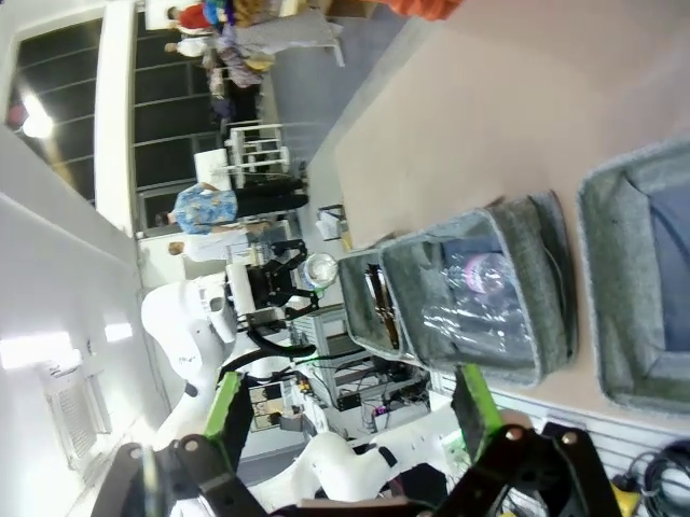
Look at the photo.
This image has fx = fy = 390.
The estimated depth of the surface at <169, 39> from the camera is 20 feet.
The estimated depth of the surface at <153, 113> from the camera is 19 feet.
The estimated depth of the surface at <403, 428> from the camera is 3 feet.
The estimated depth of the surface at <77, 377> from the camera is 9 feet.
